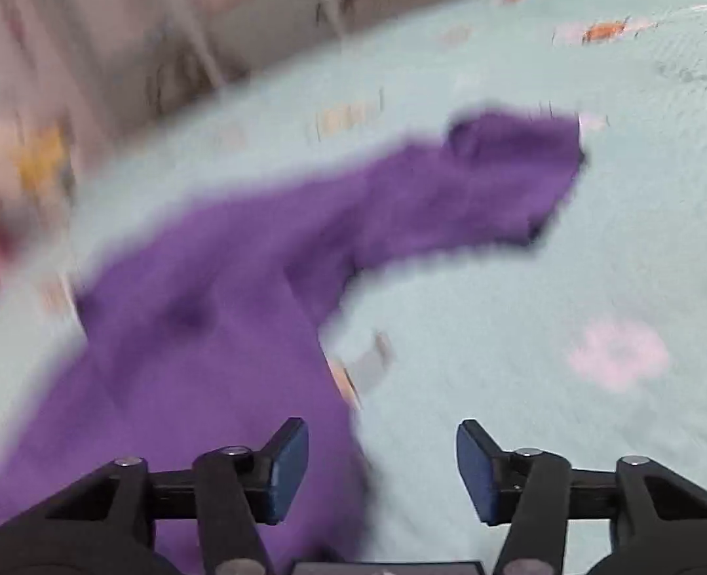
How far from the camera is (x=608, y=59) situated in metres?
0.569

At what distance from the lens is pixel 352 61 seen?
117.1 cm

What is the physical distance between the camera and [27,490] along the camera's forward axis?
349mm

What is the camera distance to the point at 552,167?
1.252ft

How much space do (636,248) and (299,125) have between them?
698 mm

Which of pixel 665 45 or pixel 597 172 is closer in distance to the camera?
pixel 597 172

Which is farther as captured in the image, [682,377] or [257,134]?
[257,134]

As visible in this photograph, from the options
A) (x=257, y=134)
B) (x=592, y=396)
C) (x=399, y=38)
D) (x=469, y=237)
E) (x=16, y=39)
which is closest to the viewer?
(x=592, y=396)

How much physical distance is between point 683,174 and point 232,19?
2370 millimetres

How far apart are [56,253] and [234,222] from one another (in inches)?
31.88

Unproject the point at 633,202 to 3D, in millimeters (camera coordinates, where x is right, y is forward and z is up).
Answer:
(210, 323, 67)

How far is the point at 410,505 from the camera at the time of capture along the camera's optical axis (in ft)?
0.728

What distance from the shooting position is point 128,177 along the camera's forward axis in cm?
131.2

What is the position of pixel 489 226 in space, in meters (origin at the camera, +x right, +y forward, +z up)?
(0.100, 0.354, 0.046)

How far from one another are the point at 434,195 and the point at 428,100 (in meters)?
0.365

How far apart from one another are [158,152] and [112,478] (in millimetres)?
1487

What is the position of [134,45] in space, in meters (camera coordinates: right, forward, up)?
(-1.171, 2.175, 1.283)

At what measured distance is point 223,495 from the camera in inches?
3.07

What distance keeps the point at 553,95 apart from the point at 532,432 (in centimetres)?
47.0

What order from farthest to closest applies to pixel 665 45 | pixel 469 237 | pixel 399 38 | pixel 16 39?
pixel 16 39
pixel 399 38
pixel 665 45
pixel 469 237

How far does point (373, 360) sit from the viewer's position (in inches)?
12.43

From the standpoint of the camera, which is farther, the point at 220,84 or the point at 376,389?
the point at 220,84

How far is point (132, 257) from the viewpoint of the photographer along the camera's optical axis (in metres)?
0.618
